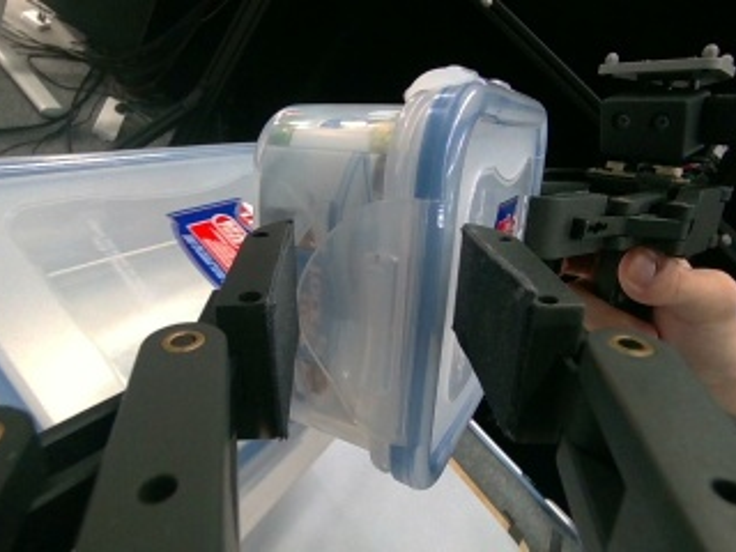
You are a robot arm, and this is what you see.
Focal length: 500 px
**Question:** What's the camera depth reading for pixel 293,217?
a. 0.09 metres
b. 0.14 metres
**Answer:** b. 0.14 metres

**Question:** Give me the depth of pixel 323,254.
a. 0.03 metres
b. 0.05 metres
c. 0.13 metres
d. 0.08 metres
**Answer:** c. 0.13 metres

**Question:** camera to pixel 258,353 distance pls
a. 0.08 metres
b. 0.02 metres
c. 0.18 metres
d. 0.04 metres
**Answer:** a. 0.08 metres

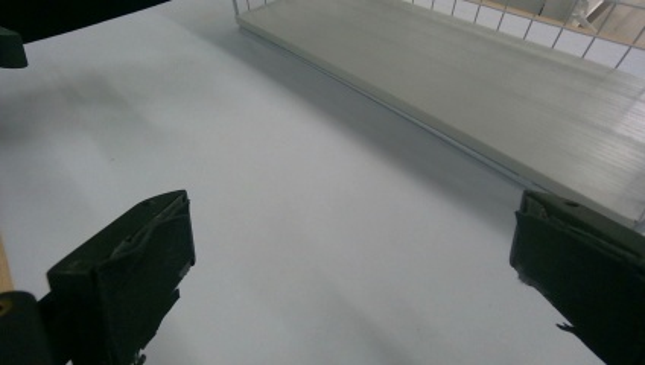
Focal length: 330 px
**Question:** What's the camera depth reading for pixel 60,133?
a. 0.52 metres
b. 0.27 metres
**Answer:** b. 0.27 metres

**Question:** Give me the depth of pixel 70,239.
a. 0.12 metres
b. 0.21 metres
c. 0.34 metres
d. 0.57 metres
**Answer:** b. 0.21 metres

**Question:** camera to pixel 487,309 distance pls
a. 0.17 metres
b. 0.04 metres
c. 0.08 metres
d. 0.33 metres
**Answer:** a. 0.17 metres

